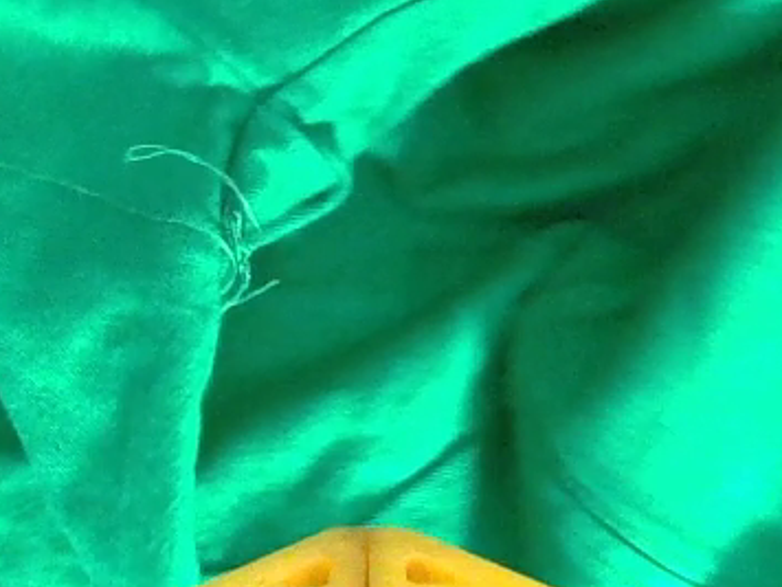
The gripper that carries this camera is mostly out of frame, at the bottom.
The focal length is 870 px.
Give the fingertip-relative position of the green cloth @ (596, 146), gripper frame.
1.9 inches to the right; 0.5 inches up; 4.2 inches forward
